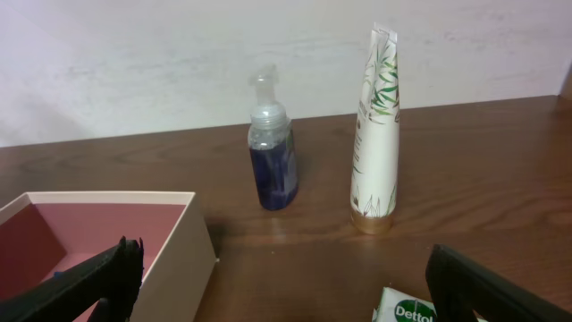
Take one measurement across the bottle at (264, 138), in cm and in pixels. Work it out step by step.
Actual size ≈ 5.4 cm
Edge pixels: (247, 140), (292, 135)
Apparent size = √((292 - 247)² + (140 - 135)²) = 45 px
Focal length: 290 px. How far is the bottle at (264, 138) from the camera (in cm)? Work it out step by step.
Distance = focal length · actual size / apparent size = 290 · 5.4 / 45 = 34.8 cm
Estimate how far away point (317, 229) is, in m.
0.336
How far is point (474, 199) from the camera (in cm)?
35.1
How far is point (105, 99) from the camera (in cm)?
57.3
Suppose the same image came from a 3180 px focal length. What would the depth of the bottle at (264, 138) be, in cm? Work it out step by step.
Distance = focal length · actual size / apparent size = 3180 · 5.4 / 45 = 381.6 cm
